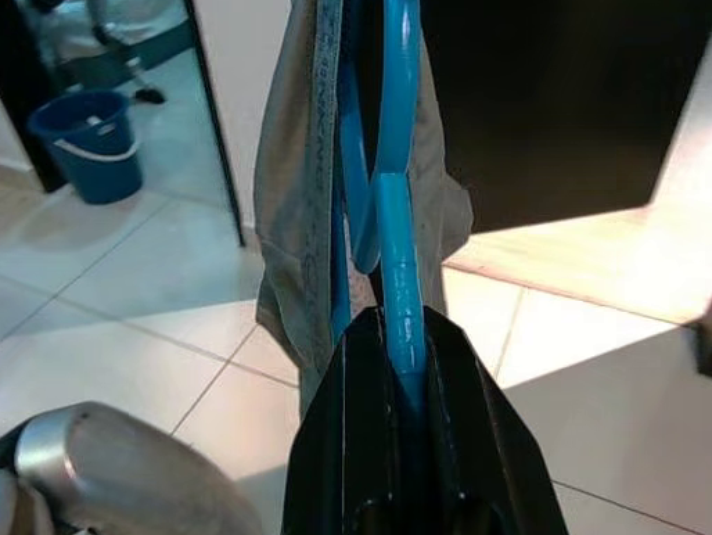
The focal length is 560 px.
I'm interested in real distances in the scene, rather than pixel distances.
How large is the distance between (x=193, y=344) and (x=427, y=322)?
119.7 cm

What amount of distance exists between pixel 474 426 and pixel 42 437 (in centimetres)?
41.6

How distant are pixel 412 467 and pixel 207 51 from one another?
3.794 feet

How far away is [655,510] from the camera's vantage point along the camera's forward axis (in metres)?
0.91

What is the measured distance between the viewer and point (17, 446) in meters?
0.40

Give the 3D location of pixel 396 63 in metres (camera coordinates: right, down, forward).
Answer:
(0.008, -0.038, 0.103)

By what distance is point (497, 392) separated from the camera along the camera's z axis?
0.08m

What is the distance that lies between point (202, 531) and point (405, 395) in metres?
0.48

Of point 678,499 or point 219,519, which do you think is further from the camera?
point 678,499

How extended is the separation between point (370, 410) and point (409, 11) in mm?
76

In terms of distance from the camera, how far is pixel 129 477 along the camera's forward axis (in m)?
0.42

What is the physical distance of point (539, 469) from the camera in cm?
7.2

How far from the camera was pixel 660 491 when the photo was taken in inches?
36.44

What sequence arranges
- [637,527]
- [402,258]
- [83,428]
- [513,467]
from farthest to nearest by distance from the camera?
1. [637,527]
2. [83,428]
3. [402,258]
4. [513,467]

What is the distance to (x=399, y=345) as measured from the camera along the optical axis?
84 millimetres

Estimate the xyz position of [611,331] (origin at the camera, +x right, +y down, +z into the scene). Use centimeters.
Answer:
(51.3, 12.8, 113.7)

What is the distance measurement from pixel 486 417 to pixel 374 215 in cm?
5.6

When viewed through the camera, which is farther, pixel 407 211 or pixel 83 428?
pixel 83 428

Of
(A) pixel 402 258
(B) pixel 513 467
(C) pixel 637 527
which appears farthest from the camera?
(C) pixel 637 527

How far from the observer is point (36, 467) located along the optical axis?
38.4cm

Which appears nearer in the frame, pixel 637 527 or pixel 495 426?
pixel 495 426

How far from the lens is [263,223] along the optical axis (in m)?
0.19

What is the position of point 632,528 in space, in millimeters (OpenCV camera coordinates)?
(433, 409, 896)
